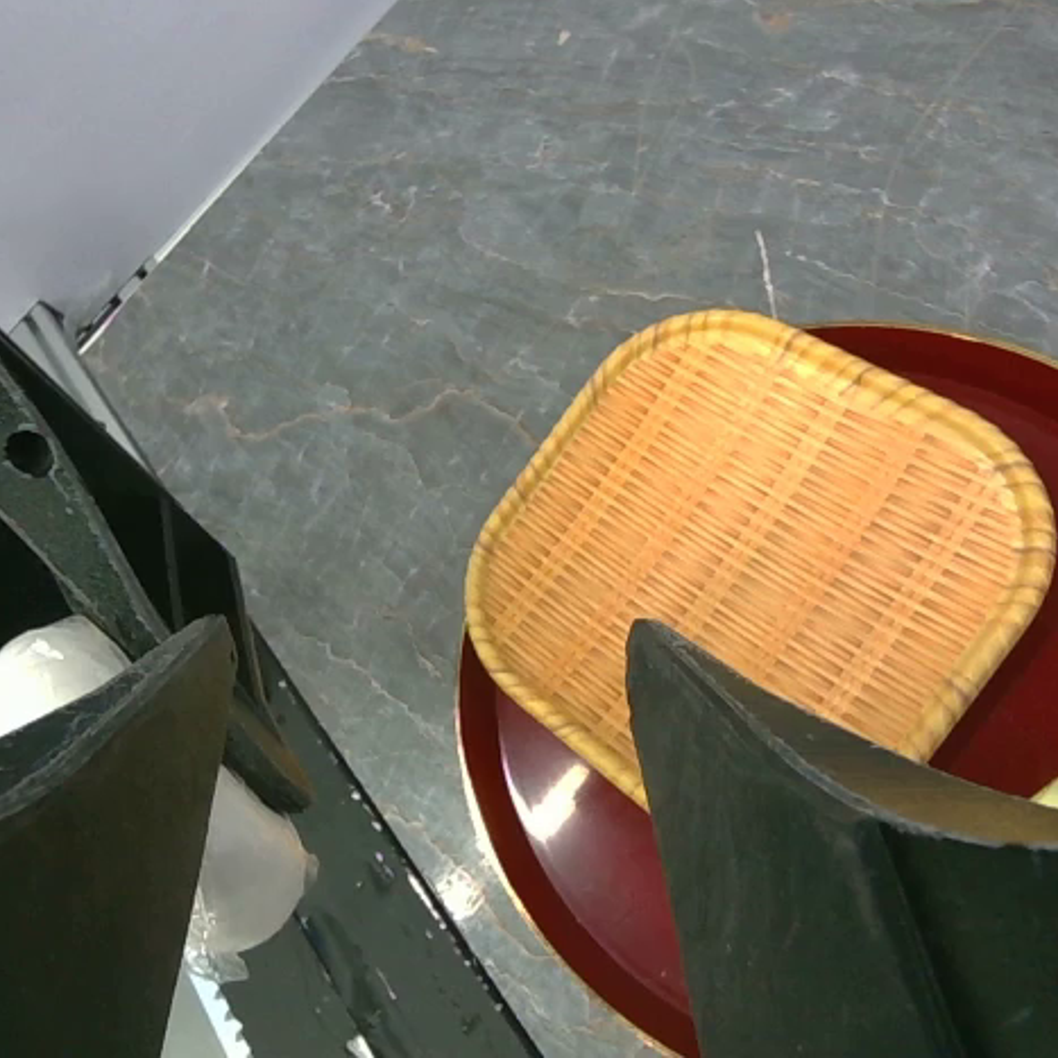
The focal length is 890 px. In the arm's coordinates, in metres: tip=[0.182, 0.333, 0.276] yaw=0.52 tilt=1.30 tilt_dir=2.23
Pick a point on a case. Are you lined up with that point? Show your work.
Case: at (55, 669)
Spot straight below the gripper: (711, 788)
Error right in the image ≈ -0.058 m
Error up in the image ≈ -0.005 m (measured in the arm's xy plane; from this camera angle, the point appears above the landing spot)
Image right, in the arm's axes = (cos(yaw), sin(yaw)) = (cos(0.52), sin(0.52)) = (0.868, 0.497)
Image up, in the arm's axes = (-sin(yaw), cos(yaw)) = (-0.497, 0.868)
Move = error right × image right + error up × image up = -0.058 × (0.868, 0.497) + (-0.005) × (-0.497, 0.868) = (-0.048, -0.033) m
Target = tip + move = (0.182, 0.333) + (-0.048, -0.033) = (0.134, 0.300) m
Distance to move = √((-0.048)² + (-0.033)²) = 0.058 m
Lined up (within 0.02 m)? 0.058 ≥ 0.02, so no
